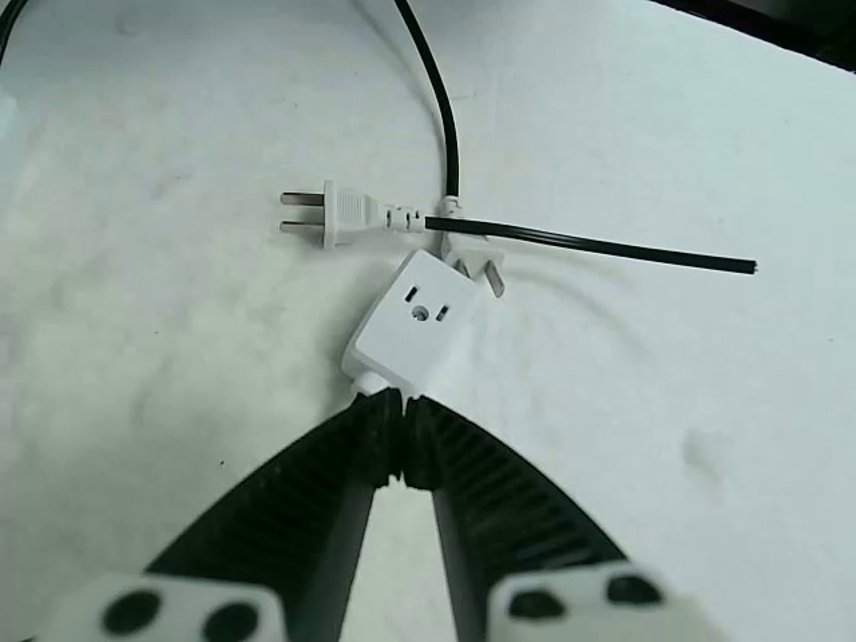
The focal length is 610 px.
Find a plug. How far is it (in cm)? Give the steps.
Pixel: (399, 347)
Endpoints: (372, 308), (444, 356)
Apparent span = sqrt((444 - 372)^2 + (356 - 308)^2) = 87 px
Actual span: about 3.1 cm
Depth = focal length * actual span / apparent span = 610 * 3.1 / 87 = 21.7 cm
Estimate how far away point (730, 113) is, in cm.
37.5
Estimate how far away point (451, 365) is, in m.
0.230
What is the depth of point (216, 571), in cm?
8.3
